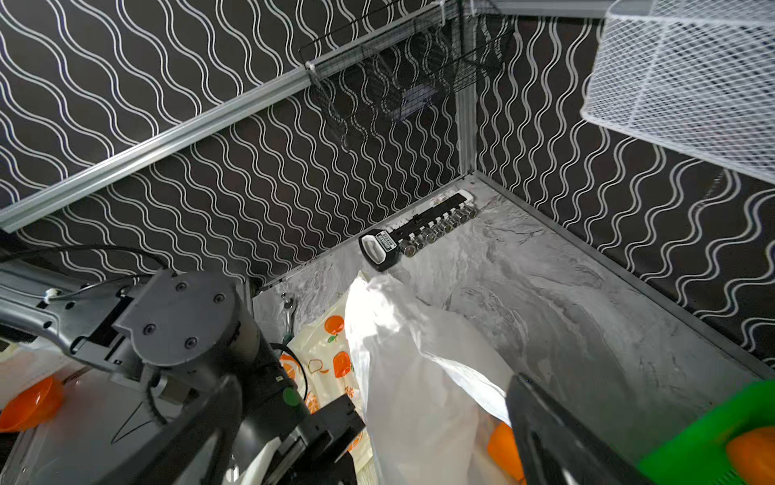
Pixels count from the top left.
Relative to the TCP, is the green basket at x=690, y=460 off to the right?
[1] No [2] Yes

[2]

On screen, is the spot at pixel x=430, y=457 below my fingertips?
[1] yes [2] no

[1]

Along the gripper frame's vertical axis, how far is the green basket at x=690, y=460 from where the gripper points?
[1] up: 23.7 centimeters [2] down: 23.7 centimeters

[2]

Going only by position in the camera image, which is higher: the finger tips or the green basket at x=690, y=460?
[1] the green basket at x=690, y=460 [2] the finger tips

[2]

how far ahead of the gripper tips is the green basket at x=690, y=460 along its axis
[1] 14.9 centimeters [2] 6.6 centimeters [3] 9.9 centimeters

[3]

